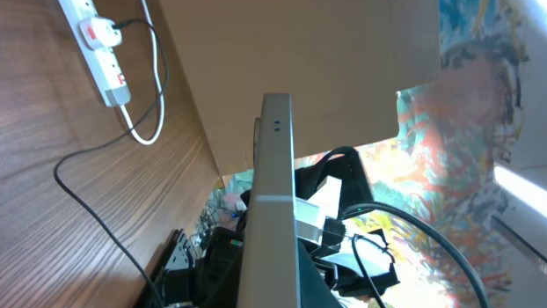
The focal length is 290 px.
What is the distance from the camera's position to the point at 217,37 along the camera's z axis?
87.7 cm

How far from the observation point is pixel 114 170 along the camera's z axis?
1.706 feet

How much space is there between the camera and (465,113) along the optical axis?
241.7 cm

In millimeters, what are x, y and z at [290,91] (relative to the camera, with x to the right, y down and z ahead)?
(57, -203, 937)

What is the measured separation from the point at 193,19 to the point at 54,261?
733 millimetres

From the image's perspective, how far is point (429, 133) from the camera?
2.489 meters

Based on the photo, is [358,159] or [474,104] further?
[474,104]

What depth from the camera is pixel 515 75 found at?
2.281 metres

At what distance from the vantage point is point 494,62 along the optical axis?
226.7 cm

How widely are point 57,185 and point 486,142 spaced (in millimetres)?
3030

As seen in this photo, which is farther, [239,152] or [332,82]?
[239,152]

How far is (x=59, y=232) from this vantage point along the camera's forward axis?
1.276 ft

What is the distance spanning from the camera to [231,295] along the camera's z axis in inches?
2.87

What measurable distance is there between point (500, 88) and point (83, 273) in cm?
297.8

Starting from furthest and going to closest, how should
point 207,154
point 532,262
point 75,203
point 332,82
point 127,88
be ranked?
point 532,262 → point 207,154 → point 332,82 → point 127,88 → point 75,203

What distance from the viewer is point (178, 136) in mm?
798

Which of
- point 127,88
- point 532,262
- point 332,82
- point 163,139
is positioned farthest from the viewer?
point 532,262

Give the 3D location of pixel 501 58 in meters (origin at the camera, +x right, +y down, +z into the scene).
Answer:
(1.835, -0.767, 2.255)

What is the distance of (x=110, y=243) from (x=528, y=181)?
270.1 centimetres

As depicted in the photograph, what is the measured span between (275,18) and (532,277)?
3.788 metres

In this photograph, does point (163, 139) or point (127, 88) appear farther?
point (163, 139)

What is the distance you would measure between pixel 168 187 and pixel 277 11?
59.0 centimetres

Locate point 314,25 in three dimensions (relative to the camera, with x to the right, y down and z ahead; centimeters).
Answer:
(12.3, -38.7, 85.3)
